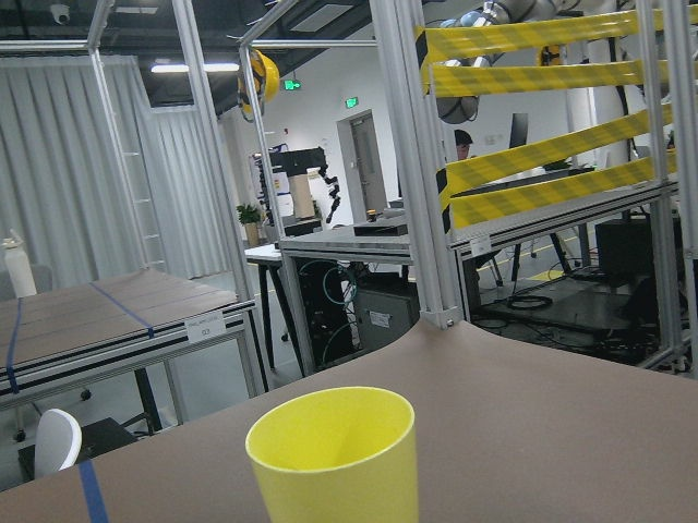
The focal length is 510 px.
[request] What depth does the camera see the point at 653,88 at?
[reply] Approx. 2.008 m.
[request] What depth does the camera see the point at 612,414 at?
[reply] Approx. 0.366 m.
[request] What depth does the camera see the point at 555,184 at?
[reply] Approx. 1.763 m.
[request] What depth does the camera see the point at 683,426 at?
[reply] Approx. 0.336 m.
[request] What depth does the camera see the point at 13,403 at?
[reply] Approx. 0.892 m.
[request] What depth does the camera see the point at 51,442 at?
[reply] Approx. 0.722 m.
